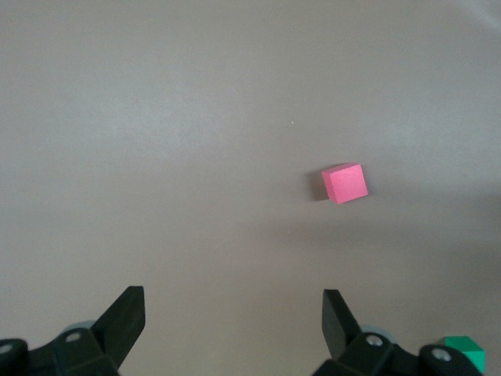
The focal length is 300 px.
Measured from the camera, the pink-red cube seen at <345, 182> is 55 centimeters away.
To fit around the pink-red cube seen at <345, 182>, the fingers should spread 7 centimeters.
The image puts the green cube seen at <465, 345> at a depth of 63 centimeters.
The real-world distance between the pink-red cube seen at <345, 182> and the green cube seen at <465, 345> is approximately 45 centimeters.
